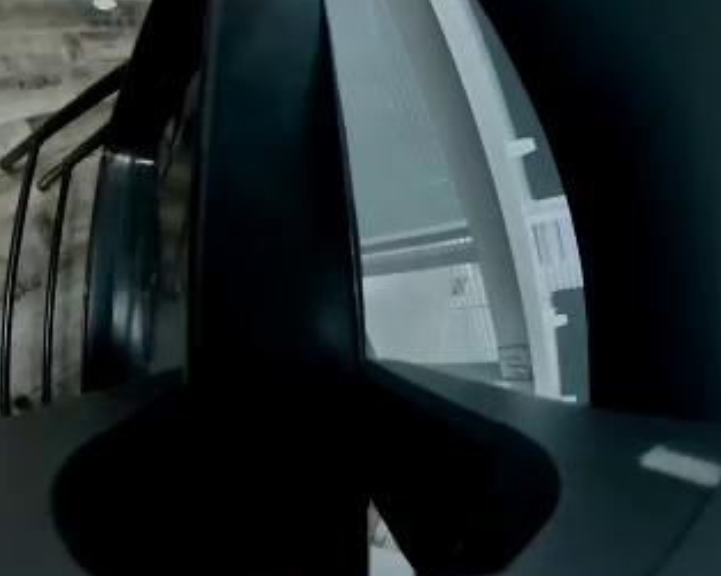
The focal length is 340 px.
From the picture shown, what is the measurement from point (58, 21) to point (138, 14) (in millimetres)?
246

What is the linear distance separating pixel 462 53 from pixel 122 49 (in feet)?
2.670

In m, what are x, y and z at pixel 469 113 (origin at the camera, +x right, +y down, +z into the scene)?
(0.132, -0.194, 0.362)

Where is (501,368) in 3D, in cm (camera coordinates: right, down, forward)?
(23.3, 13.8, 58.3)

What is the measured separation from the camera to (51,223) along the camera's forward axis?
50.1 cm

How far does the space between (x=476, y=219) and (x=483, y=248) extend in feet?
0.150

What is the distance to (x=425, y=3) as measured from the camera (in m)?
0.297

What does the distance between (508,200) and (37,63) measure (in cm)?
90.0

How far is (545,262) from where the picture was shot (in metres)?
0.999

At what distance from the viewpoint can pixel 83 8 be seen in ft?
1.538

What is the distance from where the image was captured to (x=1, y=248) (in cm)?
41.7

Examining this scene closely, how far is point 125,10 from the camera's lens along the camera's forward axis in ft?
1.853

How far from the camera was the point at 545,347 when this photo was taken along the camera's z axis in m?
0.519

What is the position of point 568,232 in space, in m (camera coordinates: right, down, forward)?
(0.591, -0.130, 0.928)

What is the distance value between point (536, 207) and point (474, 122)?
650 mm

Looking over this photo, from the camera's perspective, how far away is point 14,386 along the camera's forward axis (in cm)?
45.4

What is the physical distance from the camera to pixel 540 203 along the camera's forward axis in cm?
90.1
